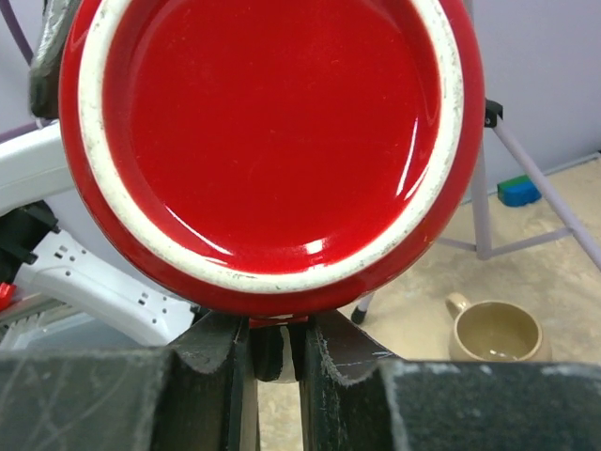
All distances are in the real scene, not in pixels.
Measured point to point, the spot at (553, 281) and the spot at (487, 296) are 0.087 m apart.
The photo places the spot at (553, 281) at a depth of 0.568 m.
Between the spot at (524, 27) and the spot at (177, 21), the one that comes first in depth is the spot at (177, 21).
The real-world distance between the spot at (448, 49) and the spot at (307, 48) is approximately 0.030 m.
